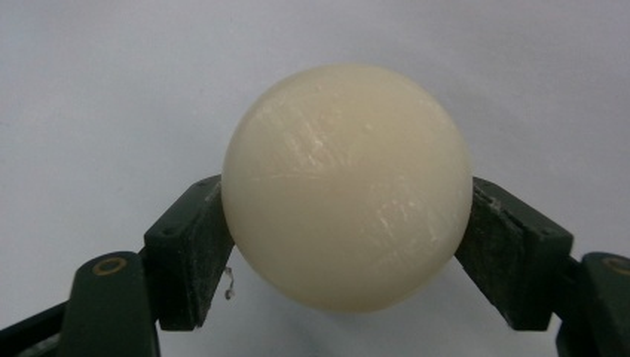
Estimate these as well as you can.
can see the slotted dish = No.
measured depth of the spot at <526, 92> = 4.9 inches.
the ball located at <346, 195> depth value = 2.8 inches.
